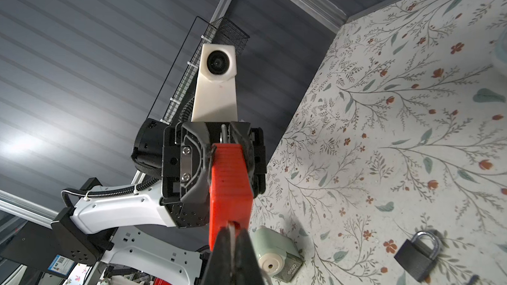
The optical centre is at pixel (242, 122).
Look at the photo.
Question: What would the coordinates of the black padlock be in the camera's reference frame (x right, y up, z forward), in millimetres?
Answer: (210, -149, 238)

